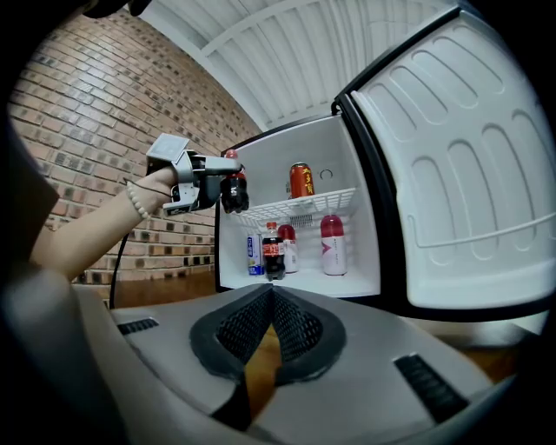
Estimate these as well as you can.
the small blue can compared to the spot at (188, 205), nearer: the spot at (188, 205)
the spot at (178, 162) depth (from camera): 18.9 cm
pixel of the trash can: not in view
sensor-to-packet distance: can't see any packet
